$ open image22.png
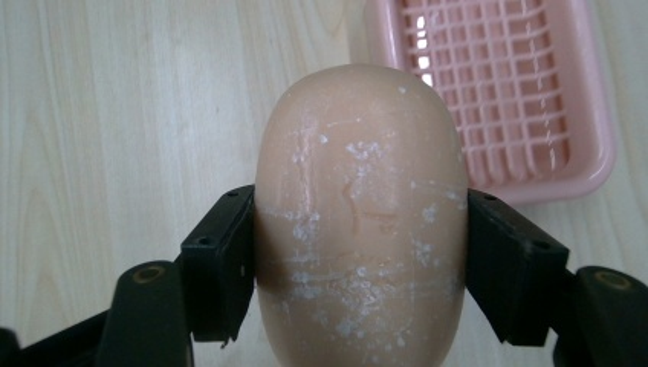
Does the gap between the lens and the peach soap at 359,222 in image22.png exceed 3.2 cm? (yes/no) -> yes
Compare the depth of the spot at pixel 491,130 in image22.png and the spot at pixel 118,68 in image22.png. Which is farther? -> the spot at pixel 118,68 in image22.png
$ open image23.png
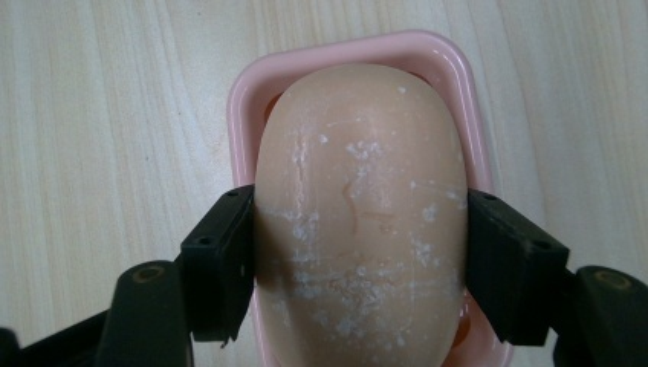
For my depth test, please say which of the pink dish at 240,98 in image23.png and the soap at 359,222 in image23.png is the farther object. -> the pink dish
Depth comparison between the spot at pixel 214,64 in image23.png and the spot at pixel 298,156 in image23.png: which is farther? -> the spot at pixel 214,64 in image23.png
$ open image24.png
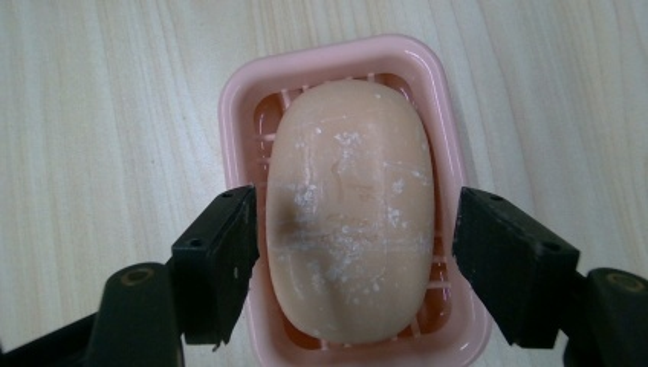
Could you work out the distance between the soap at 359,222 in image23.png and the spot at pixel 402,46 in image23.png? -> around 6.8 cm
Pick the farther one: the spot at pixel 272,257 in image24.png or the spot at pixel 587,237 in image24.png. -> the spot at pixel 587,237 in image24.png
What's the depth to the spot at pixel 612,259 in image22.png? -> around 15.8 cm
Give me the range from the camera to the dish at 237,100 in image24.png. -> around 12.3 cm
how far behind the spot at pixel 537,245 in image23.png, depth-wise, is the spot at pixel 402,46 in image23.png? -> around 4.5 cm
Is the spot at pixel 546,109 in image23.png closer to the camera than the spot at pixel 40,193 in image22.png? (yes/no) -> yes
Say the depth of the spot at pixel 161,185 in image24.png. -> around 15.9 cm
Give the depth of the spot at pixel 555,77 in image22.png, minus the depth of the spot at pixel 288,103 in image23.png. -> 6.0 cm
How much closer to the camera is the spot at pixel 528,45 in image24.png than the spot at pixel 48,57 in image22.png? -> 3.0 cm
